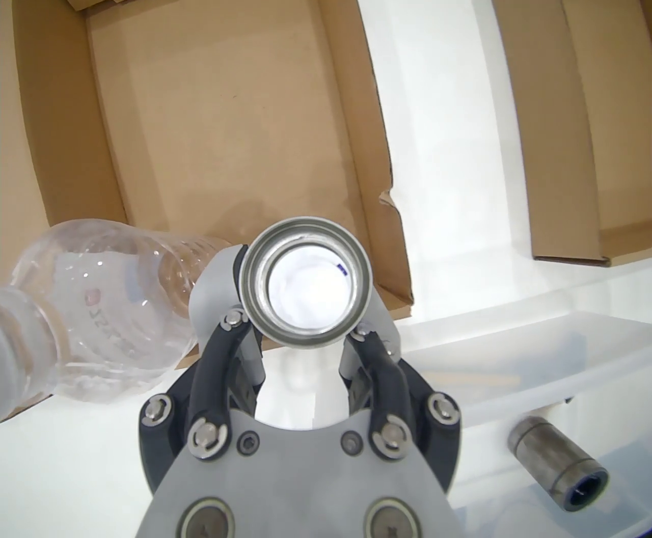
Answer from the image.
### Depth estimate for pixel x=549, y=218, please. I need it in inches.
Roughly 7.5 in from the viewpoint.

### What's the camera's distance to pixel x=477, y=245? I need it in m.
0.216 m from the camera.

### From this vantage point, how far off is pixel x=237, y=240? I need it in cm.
About 21.0 cm from the camera.

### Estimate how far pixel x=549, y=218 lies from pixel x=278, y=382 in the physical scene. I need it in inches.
About 10.9 in apart.

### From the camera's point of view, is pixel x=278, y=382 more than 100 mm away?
Yes

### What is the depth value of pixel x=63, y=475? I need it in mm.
Roughly 245 mm from the viewpoint.

